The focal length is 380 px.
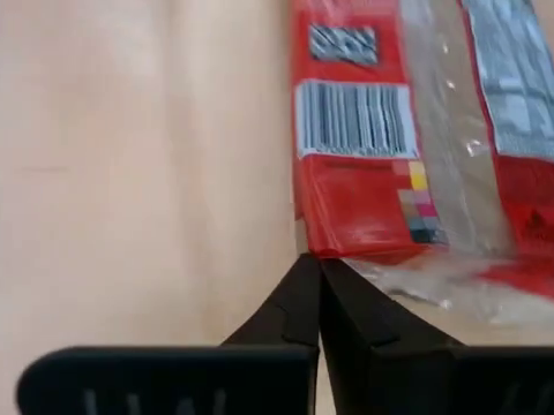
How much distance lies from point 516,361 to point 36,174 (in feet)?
0.508

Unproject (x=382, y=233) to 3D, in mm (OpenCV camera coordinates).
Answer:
(32, 8, 113)

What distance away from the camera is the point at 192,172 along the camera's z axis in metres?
0.143

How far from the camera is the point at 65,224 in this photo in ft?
0.448

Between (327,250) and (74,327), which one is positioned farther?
(74,327)

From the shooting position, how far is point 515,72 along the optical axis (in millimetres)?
140

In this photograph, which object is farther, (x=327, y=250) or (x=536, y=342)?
(x=536, y=342)

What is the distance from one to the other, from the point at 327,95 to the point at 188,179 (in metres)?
0.059

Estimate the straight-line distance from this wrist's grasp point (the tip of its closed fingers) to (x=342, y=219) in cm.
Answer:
1.9

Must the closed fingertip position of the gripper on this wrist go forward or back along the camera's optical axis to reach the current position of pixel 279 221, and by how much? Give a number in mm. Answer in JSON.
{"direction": "forward", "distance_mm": 33}

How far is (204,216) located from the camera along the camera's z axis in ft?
0.460

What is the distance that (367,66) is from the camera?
13.1 centimetres

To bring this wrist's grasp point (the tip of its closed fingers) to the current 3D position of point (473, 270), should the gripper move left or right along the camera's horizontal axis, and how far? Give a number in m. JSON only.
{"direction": "right", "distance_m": 0.055}

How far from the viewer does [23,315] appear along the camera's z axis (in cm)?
13.0

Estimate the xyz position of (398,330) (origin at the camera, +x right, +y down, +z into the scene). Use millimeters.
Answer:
(21, 21, 63)

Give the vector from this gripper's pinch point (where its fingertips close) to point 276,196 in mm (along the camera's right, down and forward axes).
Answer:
(-12, -24, 34)

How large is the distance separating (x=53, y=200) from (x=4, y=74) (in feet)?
0.176

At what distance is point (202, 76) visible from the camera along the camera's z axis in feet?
0.489

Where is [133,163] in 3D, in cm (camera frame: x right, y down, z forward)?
(-5.4, -1.7, 14.2)

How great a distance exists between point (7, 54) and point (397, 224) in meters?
0.158

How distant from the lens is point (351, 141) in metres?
0.122

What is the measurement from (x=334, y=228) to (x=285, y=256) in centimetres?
3.4

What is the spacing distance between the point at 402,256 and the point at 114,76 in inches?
4.97

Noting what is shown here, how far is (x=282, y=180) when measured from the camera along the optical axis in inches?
5.69
